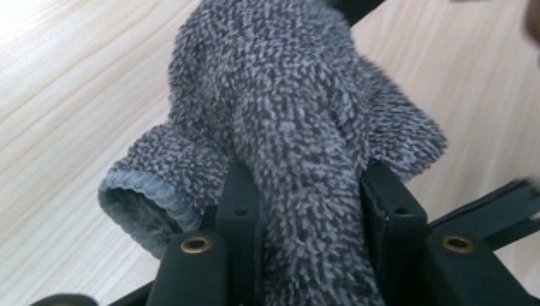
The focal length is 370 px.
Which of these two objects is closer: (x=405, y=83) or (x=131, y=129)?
(x=131, y=129)

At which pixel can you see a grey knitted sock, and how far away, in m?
(293, 128), 0.074 m

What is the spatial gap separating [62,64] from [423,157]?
220mm

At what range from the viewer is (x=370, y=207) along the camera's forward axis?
0.074 m

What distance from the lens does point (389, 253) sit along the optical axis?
66mm

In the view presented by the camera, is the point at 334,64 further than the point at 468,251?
Yes

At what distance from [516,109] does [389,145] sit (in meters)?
0.267

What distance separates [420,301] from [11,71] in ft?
0.810

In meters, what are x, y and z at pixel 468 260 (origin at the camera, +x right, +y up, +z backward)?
(0.032, -0.017, -0.060)

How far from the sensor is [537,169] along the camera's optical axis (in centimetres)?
27.5

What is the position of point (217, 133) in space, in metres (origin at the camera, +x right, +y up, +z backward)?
(-0.013, 0.005, -0.093)

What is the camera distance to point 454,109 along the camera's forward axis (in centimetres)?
28.3

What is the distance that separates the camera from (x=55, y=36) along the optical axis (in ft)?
0.771

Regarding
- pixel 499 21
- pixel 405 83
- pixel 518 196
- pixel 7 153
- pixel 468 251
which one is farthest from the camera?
pixel 499 21

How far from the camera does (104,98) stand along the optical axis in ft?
0.734

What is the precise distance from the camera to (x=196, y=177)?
0.093 m

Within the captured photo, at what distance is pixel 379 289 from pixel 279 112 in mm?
39

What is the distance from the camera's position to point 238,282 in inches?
2.82
